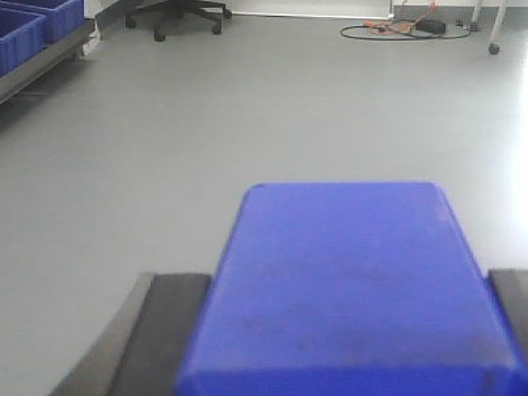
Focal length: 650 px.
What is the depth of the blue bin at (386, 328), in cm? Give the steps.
Physical size ≈ 4.0 cm
Opposite edges: (195, 328), (509, 328)
Size in pixels = 509 - 195 = 314 px
Distance from the camera = focal length * physical size / size in pixels = 650 * 4.0 / 314 = 8.3 cm
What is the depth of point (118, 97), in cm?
285.2
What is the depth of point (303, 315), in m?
0.089
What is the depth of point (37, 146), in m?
2.439
